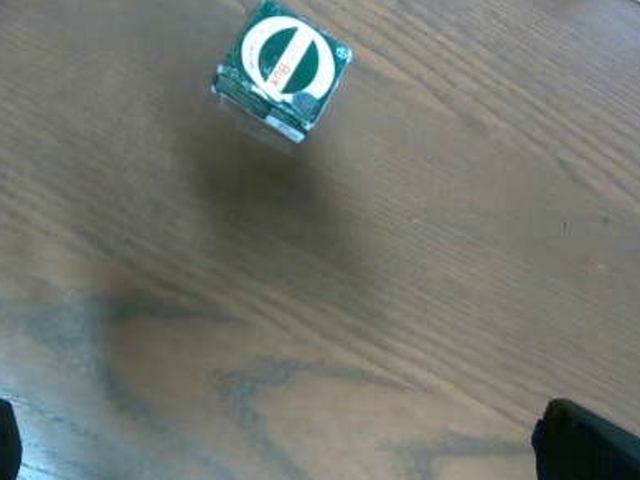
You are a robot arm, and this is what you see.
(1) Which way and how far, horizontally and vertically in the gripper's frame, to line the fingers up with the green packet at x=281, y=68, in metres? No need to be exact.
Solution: Shift 0.01 metres to the right and 0.03 metres up.
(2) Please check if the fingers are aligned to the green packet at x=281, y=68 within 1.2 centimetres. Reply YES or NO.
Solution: NO
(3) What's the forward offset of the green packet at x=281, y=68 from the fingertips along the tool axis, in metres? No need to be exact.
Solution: 0.25 metres in the pointing direction.
